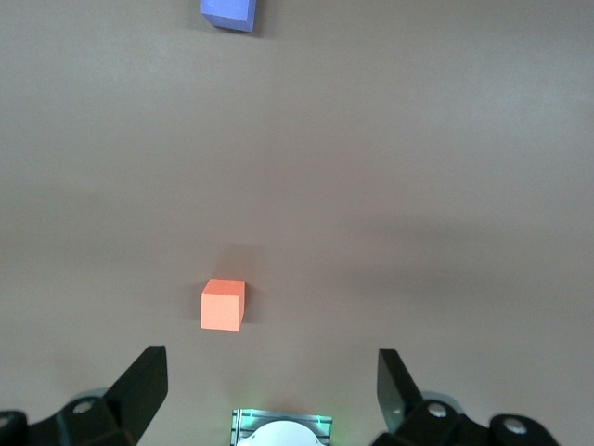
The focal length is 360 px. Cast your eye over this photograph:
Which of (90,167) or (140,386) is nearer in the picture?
(140,386)

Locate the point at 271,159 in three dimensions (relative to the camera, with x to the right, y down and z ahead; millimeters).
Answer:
(-44, -102, 562)

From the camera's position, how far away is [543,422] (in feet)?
2.312

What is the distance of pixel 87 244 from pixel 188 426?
15.98 inches

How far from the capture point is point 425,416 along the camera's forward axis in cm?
10.1

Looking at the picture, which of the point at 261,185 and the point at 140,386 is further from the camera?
the point at 261,185

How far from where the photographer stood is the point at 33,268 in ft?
1.997

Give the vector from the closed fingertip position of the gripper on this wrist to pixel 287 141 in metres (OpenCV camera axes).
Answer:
(-0.008, -0.187, 0.391)

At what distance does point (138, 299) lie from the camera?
2.059 ft

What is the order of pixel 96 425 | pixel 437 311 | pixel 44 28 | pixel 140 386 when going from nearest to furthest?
pixel 96 425 < pixel 140 386 < pixel 44 28 < pixel 437 311

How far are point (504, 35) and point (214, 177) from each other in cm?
47.8

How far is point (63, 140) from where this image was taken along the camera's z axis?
551mm

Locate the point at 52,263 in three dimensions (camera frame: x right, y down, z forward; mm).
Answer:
(-421, 66, 607)

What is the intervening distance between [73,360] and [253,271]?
385 millimetres

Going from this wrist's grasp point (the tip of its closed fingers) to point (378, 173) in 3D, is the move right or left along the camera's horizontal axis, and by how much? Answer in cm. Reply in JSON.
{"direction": "right", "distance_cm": 13.6}

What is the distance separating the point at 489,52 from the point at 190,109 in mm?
450

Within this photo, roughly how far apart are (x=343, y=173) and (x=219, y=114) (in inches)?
8.31

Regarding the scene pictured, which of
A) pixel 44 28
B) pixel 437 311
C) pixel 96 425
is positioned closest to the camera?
pixel 96 425

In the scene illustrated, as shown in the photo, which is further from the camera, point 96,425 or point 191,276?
point 191,276

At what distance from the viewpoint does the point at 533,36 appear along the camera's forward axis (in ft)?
1.694

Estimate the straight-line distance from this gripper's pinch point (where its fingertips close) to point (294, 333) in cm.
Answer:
50.2

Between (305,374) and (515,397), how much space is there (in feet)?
1.345

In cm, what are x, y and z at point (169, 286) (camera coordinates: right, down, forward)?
(-22.5, 10.8, 62.1)

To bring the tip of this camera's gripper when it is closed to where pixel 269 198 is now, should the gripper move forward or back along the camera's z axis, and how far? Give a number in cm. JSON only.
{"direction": "forward", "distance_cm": 41.5}

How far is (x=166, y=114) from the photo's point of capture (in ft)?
1.779

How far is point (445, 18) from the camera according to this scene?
1.669 ft

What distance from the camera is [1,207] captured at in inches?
22.80
